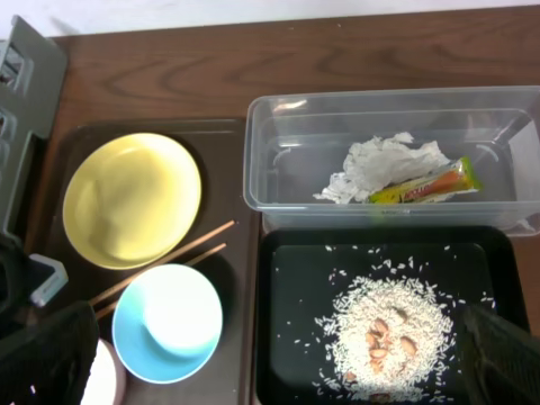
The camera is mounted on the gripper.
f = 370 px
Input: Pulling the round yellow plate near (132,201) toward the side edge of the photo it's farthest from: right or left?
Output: right
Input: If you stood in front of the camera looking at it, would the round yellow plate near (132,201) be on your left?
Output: no
